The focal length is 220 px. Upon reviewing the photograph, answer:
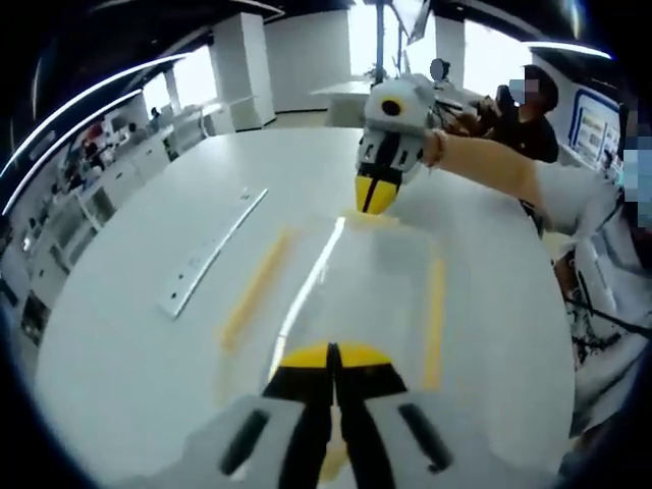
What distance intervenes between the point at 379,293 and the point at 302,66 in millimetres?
5083

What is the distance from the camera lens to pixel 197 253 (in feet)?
0.968

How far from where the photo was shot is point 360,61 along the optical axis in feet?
10.647

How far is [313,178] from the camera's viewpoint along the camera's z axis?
42.4cm

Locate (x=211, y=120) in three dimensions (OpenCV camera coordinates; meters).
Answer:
(-1.520, -1.576, 2.101)

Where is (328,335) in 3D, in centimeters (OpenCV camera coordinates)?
(-0.2, 9.3, 20.5)

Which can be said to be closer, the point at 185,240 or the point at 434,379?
the point at 434,379

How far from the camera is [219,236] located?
31.9 centimetres

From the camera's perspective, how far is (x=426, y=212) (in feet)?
1.088

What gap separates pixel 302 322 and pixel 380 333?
0.083 m

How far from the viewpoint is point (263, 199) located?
1.265 feet

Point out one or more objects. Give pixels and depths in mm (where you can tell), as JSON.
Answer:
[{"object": "big white table", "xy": [122, 346]}, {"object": "long flat power strip", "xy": [212, 253], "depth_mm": 295}, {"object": "storage box", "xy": [346, 295], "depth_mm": 237}]

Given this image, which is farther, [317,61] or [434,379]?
[317,61]

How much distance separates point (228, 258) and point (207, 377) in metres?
0.170

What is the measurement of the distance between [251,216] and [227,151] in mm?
443

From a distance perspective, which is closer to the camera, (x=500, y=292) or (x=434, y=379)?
(x=434, y=379)

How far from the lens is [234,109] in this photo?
130.19 inches

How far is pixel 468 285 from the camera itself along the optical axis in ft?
0.752
